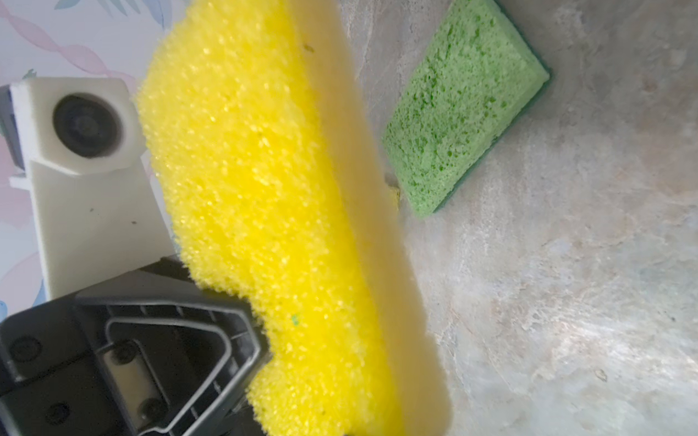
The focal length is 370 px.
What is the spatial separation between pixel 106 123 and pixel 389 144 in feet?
0.557

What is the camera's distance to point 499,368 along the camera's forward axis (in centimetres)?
23.2

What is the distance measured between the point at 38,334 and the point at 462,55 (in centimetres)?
21.8

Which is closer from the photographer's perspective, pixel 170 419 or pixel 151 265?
pixel 170 419

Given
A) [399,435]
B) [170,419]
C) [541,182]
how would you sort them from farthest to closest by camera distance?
1. [541,182]
2. [170,419]
3. [399,435]

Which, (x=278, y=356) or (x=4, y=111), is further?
(x=4, y=111)

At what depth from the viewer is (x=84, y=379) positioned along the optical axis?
14.0 centimetres

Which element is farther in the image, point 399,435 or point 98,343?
point 98,343

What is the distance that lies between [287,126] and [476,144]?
0.484 feet

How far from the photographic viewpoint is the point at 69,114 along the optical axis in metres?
0.155

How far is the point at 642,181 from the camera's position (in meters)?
0.150

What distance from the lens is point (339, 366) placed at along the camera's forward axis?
0.089 metres

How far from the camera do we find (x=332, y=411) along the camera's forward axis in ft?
0.310

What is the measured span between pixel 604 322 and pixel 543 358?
4.6cm

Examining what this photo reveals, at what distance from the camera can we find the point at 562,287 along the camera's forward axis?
0.188 meters

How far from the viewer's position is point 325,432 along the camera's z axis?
9.8 centimetres

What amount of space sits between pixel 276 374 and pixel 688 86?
18.1 centimetres

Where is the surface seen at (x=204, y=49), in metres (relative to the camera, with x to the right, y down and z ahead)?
(-0.034, -0.038, 0.098)

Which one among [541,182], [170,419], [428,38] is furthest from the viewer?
[428,38]

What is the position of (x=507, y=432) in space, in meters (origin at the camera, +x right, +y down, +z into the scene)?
(0.108, 0.137, 0.232)

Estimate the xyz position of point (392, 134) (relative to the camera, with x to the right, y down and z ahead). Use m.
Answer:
(0.032, -0.055, 0.272)

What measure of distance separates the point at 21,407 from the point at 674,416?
0.257 meters

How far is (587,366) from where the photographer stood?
0.589 ft
